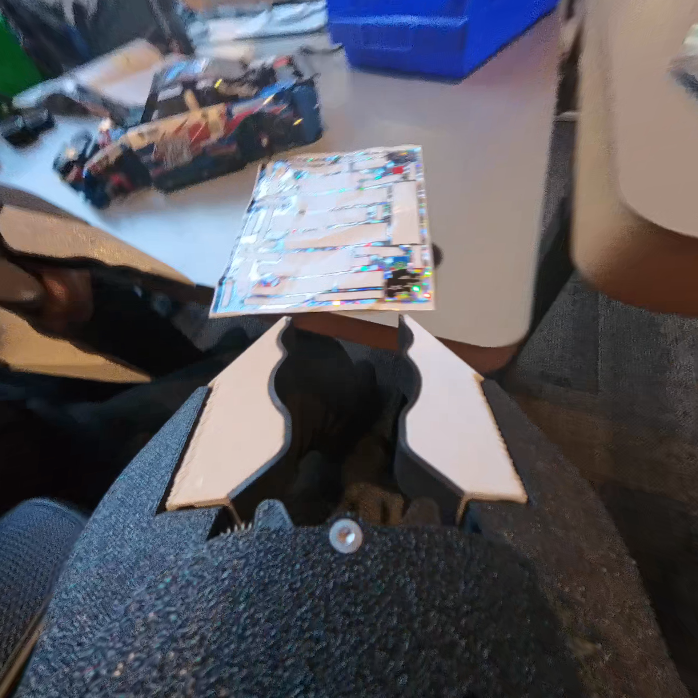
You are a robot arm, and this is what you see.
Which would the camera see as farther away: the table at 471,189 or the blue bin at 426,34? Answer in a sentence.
Out of the table at 471,189 and the blue bin at 426,34, the one further from the camera is the blue bin.
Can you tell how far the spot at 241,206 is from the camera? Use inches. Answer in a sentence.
The spot at 241,206 is at a depth of 11.1 inches.
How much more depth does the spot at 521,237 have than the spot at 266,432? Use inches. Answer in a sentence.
The spot at 521,237 is more remote from the camera than the spot at 266,432 by 5.1 inches.
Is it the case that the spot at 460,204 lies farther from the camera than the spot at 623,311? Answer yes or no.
no
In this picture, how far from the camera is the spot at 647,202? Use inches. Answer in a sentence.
The image puts the spot at 647,202 at a depth of 3.8 inches.
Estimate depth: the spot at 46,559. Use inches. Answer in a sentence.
The estimated depth of the spot at 46,559 from the camera is 5.8 inches.
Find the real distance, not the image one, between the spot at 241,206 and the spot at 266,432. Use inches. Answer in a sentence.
The distance of the spot at 241,206 from the spot at 266,432 is about 10.7 inches.
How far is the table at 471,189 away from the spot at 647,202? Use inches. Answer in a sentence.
The Euclidean distance from the table at 471,189 to the spot at 647,202 measures 6.6 inches.
